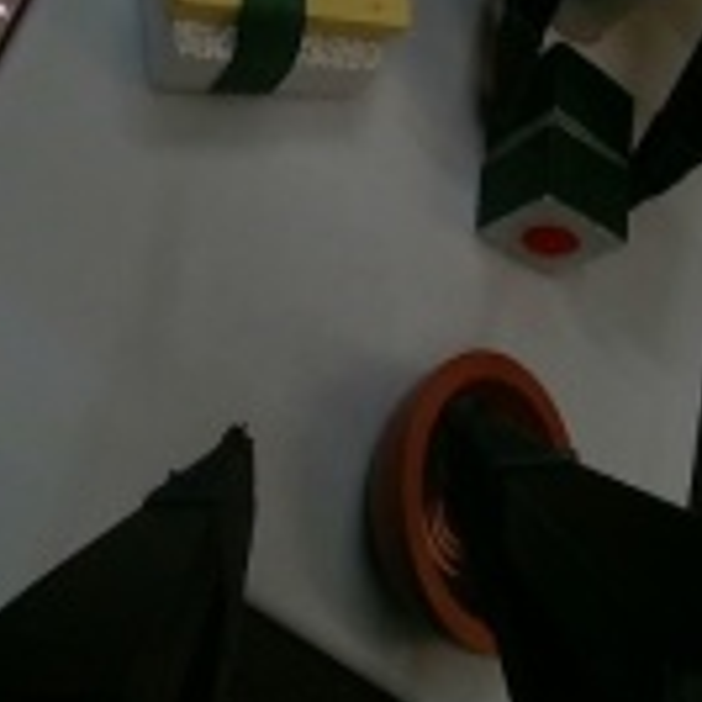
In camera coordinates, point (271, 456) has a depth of 24.6 centimeters.
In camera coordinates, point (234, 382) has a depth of 24.3 centimeters.
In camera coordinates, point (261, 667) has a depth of 23.6 centimeters.
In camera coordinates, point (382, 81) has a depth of 28.4 centimeters.
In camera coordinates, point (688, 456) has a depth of 33.6 centimeters.
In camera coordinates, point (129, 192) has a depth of 23.5 centimeters.
